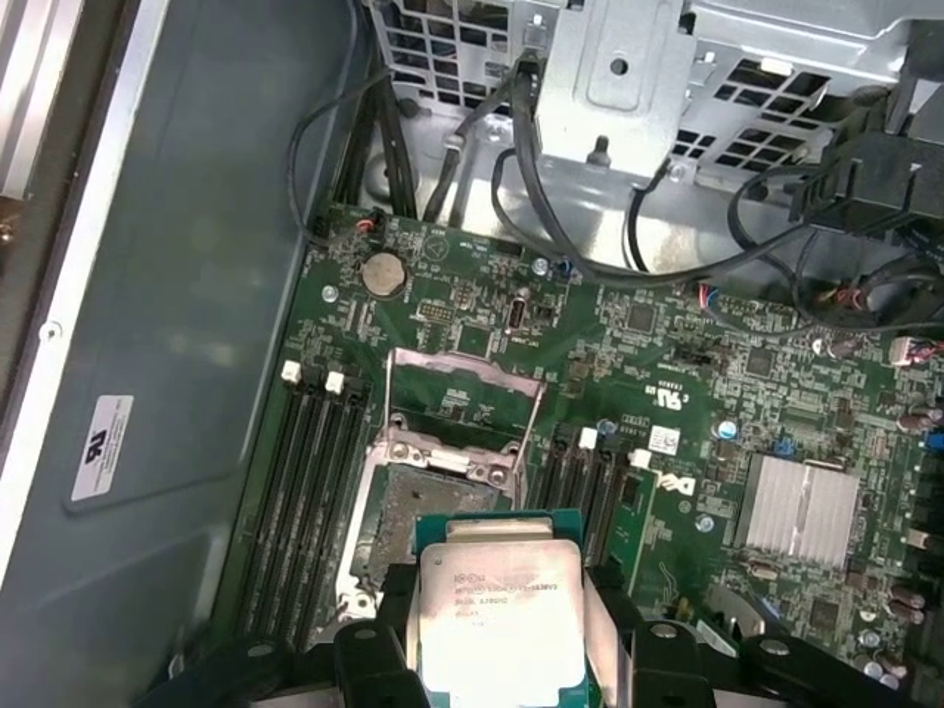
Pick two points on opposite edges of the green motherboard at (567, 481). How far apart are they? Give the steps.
Actual size ≈ 30.1 cm
Endpoints: (263, 419), (904, 550)
Size in pixels = √((904 − 263)² + (550 − 419)²) = 654 px
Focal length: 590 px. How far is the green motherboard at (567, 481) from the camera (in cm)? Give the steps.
Depth = focal length × actual size ÷ size in pixels = 590 × 30.1 ÷ 654 = 27.2 cm
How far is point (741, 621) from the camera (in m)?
0.212
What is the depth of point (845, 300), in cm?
26.7
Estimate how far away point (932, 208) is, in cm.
19.9
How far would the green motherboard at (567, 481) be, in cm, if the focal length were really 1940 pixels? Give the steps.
Depth = focal length × actual size ÷ size in pixels = 1940 × 30.1 ÷ 654 = 89.3 cm
